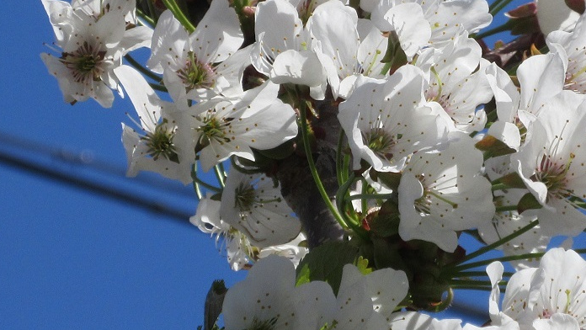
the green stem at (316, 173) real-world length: 0.03 m
